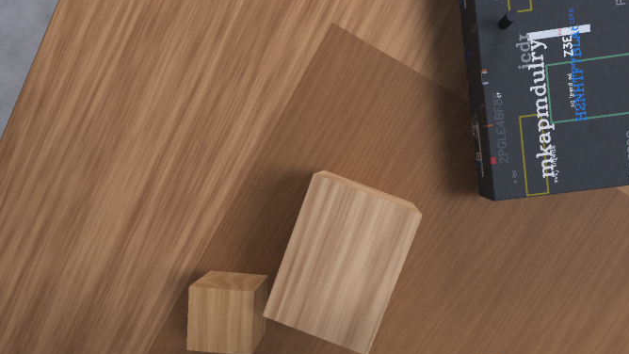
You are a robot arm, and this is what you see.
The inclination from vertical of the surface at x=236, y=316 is 90°.
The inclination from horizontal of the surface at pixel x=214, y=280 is 90°.
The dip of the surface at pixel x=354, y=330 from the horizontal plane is 0°.
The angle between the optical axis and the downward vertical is 7°.
